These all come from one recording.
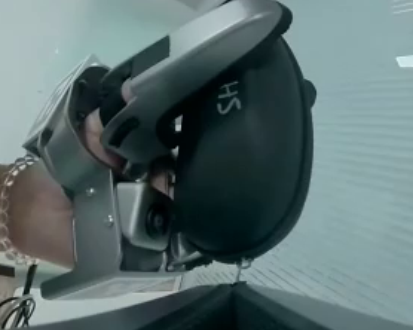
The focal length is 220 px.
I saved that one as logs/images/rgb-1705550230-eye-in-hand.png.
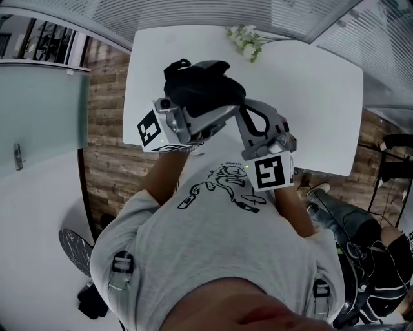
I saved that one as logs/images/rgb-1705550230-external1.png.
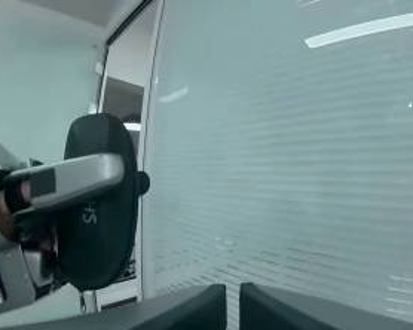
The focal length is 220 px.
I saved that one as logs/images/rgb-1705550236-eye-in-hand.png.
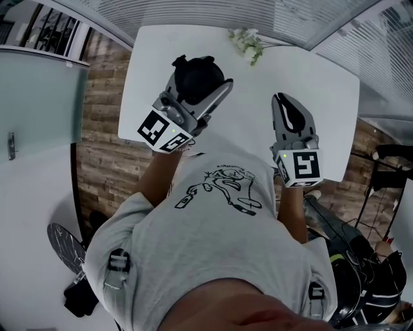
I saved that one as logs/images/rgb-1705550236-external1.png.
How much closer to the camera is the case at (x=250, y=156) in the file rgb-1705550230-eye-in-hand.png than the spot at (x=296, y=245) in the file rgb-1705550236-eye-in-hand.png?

345 millimeters

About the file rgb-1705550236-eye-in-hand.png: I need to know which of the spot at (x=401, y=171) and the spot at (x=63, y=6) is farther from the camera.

the spot at (x=63, y=6)

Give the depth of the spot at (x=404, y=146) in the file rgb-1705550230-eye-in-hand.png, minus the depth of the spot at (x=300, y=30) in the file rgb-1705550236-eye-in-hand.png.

-135 millimeters

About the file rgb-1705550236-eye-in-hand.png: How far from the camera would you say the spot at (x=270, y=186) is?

514 millimeters

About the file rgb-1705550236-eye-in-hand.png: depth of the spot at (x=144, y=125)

973 millimeters

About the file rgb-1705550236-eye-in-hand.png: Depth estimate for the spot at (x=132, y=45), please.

1686 millimeters

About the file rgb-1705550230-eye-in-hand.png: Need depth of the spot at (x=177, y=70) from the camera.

109 millimeters

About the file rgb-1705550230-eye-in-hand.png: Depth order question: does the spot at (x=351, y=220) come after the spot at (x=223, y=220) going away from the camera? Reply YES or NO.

YES

